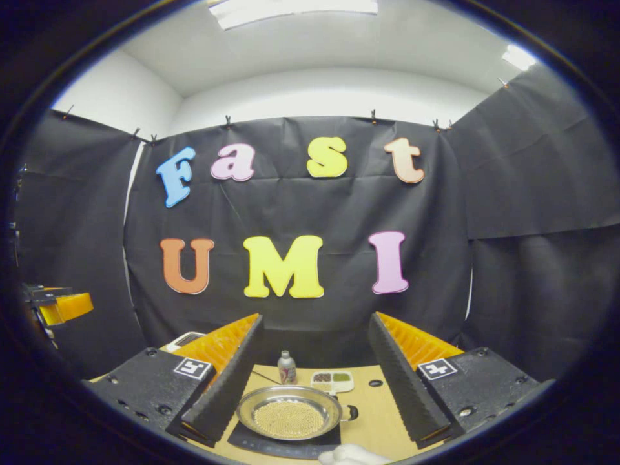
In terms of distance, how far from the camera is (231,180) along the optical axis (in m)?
0.95

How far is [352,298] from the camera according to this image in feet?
2.69

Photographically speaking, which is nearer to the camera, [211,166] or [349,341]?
[349,341]

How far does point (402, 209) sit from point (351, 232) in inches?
10.71

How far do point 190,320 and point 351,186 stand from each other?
1076 mm

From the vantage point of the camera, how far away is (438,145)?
36.06 inches

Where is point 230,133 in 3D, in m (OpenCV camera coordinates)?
(-0.472, -0.664, 1.028)

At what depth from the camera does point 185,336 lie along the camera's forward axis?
2.159 feet

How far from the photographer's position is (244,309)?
0.84 metres

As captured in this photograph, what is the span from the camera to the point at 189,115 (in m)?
1.17

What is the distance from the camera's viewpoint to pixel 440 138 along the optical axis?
0.93 m

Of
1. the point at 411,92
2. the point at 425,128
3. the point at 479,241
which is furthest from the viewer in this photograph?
the point at 411,92

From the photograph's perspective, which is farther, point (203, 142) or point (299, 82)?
point (299, 82)

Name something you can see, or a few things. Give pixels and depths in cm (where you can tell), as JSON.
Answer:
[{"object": "flat black induction cooktop", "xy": [262, 445]}, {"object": "light wooden worktop", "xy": [375, 419]}, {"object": "red label", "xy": [287, 373], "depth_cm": 56.2}]

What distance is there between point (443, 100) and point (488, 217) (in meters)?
1.26

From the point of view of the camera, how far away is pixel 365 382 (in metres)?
0.56

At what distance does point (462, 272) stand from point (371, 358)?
63.4 centimetres

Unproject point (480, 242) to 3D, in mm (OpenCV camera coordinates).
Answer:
(787, 47, 719)
